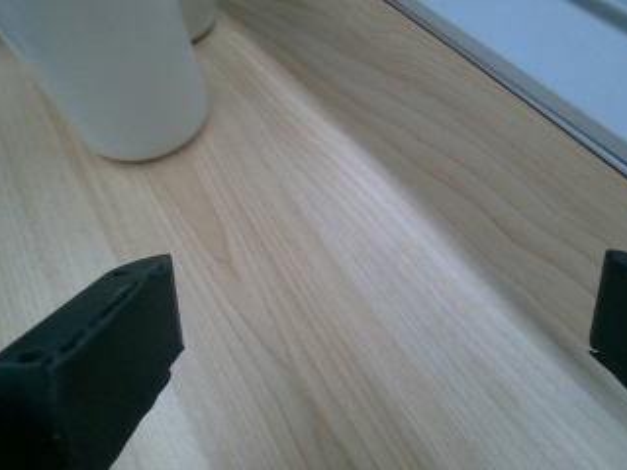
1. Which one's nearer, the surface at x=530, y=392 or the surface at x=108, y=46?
Looking at the surface at x=530, y=392 and the surface at x=108, y=46, the camera sits closer to the surface at x=530, y=392.
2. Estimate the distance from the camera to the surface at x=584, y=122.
The surface at x=584, y=122 lies at roughly 0.198 m from the camera.
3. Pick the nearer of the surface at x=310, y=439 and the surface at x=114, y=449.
Looking at the surface at x=310, y=439 and the surface at x=114, y=449, what sits nearer the lens is the surface at x=114, y=449.
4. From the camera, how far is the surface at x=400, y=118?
Measured from the camera, the surface at x=400, y=118 is 0.220 m away.
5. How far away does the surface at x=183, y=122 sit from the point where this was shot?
The distance between the lens and the surface at x=183, y=122 is 0.210 m.
